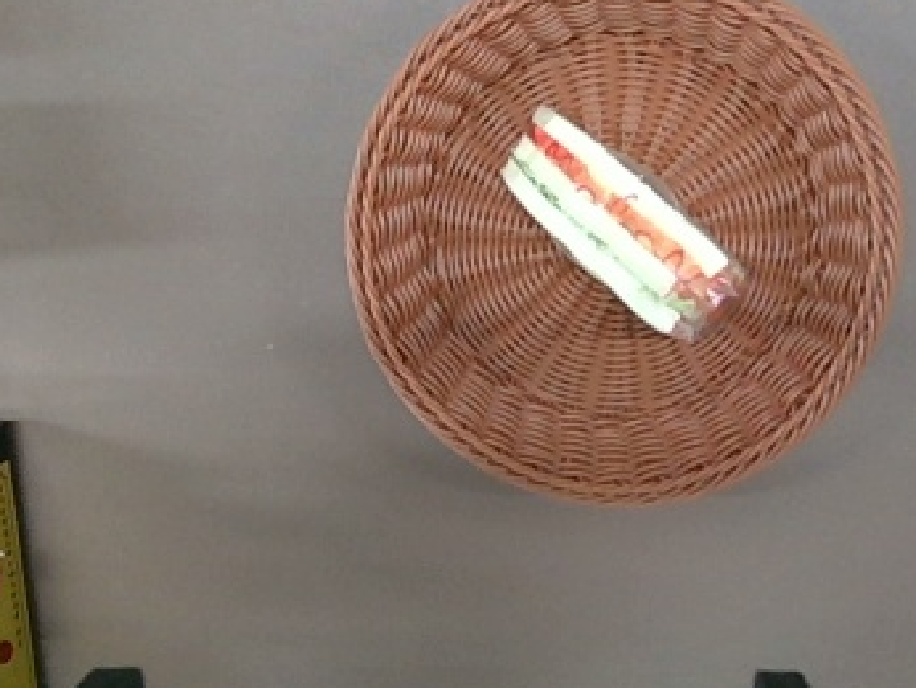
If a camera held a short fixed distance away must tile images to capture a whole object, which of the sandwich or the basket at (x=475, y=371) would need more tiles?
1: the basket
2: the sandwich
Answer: 1
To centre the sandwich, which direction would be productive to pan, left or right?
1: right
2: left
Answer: 1
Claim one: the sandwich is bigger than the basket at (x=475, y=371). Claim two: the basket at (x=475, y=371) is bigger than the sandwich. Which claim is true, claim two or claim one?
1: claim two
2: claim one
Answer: 1
